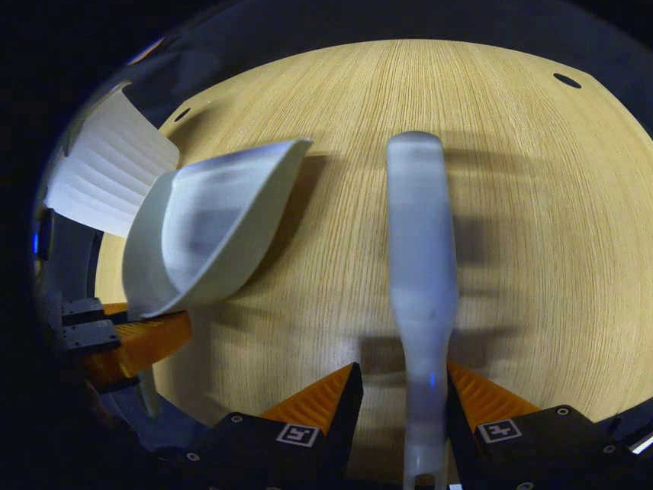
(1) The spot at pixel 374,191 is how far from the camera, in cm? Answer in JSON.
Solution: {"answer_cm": 17.7}
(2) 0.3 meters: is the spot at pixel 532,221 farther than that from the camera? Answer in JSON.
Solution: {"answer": false}
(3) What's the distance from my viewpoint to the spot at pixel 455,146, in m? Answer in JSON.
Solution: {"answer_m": 0.166}
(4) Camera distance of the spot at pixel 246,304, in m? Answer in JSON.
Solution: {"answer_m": 0.188}
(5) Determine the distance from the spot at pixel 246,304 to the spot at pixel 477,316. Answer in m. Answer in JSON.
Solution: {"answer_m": 0.172}
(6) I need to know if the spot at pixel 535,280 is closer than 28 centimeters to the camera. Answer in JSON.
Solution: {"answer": true}
